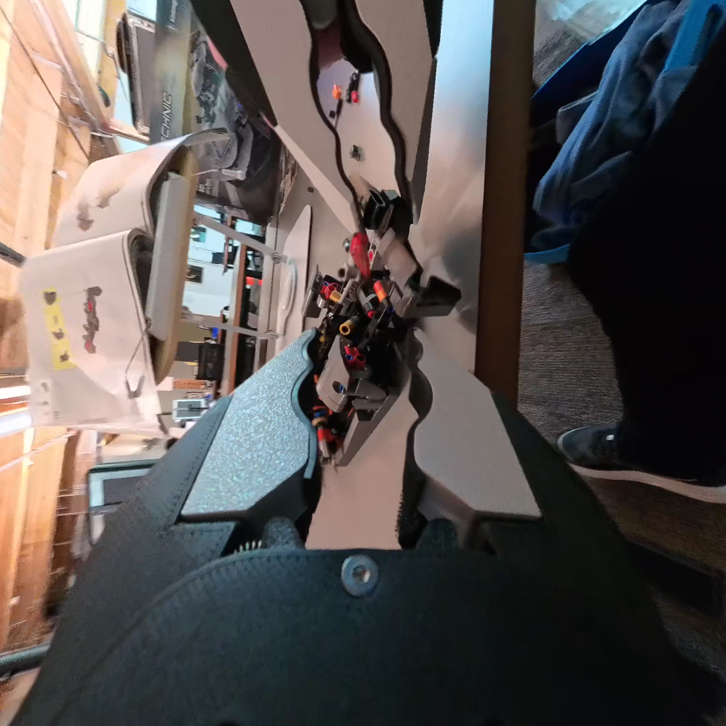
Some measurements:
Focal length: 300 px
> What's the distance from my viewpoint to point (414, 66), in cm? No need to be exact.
I'd estimate 12 cm.
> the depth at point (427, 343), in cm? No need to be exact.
Close to 12 cm.
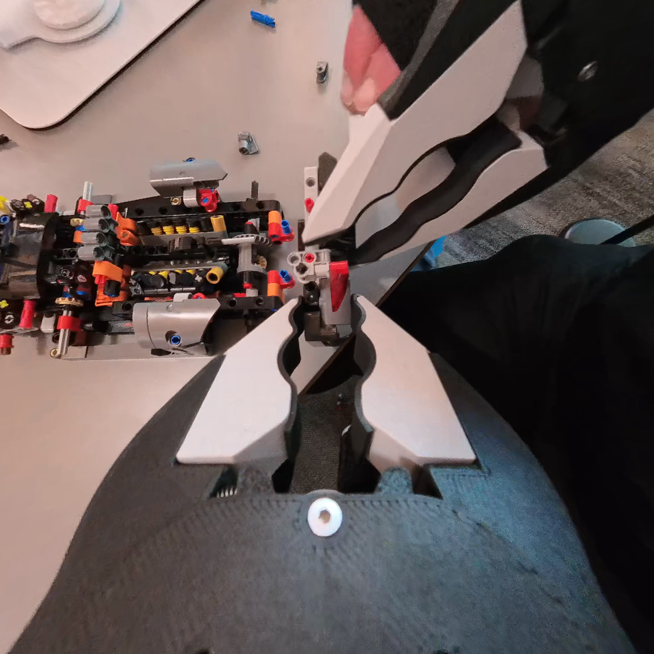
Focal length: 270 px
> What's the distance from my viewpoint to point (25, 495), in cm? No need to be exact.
I'd estimate 17 cm.
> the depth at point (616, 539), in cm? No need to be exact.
Close to 18 cm.
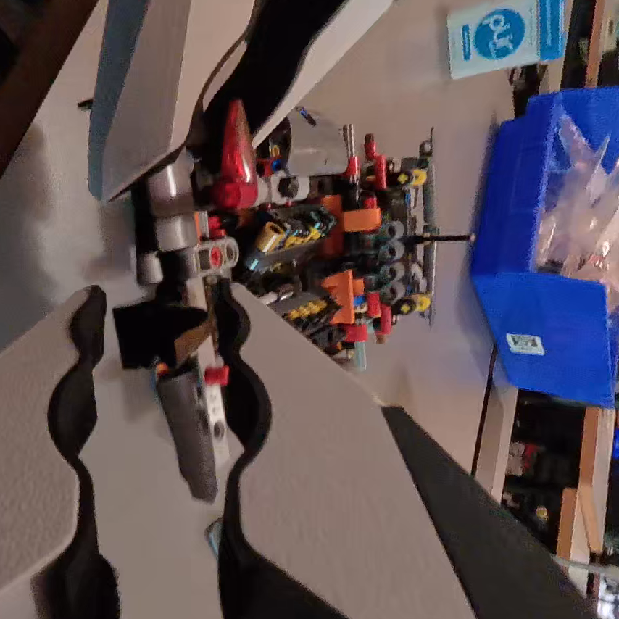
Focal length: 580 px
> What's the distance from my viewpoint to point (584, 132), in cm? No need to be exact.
I'd estimate 69 cm.
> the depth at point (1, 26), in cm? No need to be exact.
Close to 94 cm.
